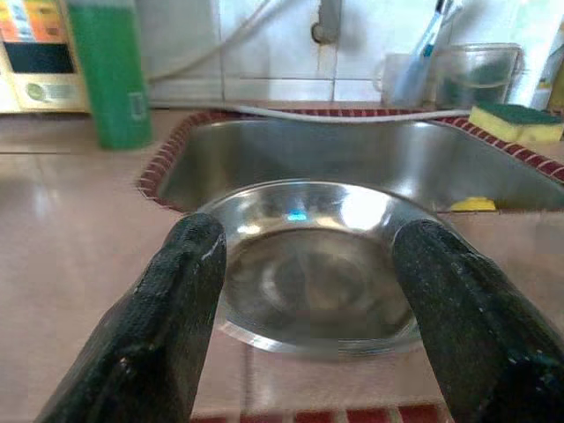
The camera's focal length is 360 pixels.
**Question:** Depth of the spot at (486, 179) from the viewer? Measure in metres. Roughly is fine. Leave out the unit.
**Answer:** 0.45

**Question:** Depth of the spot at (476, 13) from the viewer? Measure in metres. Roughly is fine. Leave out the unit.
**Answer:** 0.57

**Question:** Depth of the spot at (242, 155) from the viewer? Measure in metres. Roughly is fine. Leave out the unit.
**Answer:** 0.55

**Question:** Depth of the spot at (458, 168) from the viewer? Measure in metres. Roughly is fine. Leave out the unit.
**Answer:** 0.51

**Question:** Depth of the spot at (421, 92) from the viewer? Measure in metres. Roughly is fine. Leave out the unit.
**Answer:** 0.57

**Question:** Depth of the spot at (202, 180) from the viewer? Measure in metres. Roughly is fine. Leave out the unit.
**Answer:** 0.50

